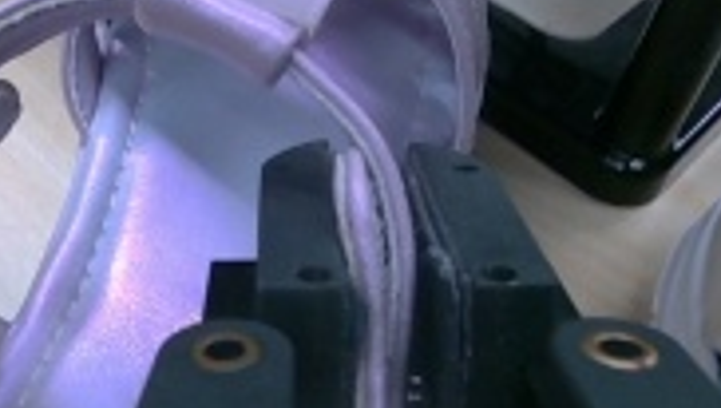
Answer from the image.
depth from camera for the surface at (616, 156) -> Maybe 210 mm.
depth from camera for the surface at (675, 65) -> Maybe 189 mm.
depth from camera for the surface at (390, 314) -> Maybe 89 mm.
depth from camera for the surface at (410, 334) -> Maybe 89 mm.
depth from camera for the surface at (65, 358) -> Maybe 131 mm.
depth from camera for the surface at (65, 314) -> Maybe 134 mm.
